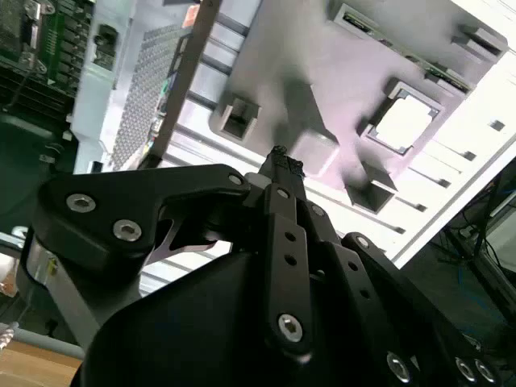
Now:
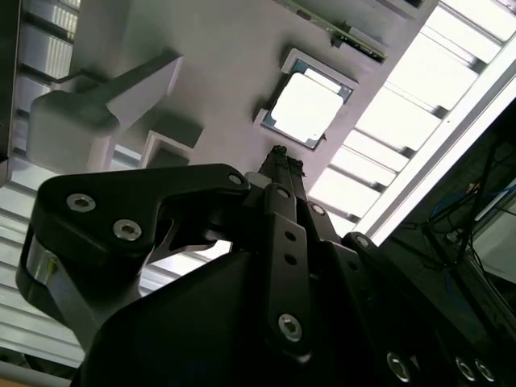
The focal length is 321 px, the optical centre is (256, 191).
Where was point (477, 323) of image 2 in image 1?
[484, 312]
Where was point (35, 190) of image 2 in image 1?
hidden
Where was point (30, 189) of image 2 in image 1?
hidden
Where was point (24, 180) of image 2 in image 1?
hidden
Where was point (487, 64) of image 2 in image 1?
out of view
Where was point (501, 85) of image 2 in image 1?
out of view
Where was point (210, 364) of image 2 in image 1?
on the gripper
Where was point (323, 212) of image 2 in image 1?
on the gripper
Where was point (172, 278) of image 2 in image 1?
hidden
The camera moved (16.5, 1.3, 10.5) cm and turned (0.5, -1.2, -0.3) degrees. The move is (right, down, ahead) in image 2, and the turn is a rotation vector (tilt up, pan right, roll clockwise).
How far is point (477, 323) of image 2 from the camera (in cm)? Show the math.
Match in image 1: (484, 312)
Lens distortion: small
With the camera's turn undone = (484, 312) rotated by (-0.5, 1.2, 0.3) degrees = (494, 318)
Parallax in x = 494 - 477 = 17 px
Pixels from centre = 494 - 256 = 238 px
Depth = (focal length * move right - pixels from centre * move ahead) / parallax = (321 * 16.5 - 238 * 10.5) / 17 = (5296.5 - 2499) / 17 = 2797.5 / 17 = 164.6 cm
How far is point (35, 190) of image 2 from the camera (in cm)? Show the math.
Match in image 1: hidden, so can't triangulate
Estimated depth: about 31.0 cm
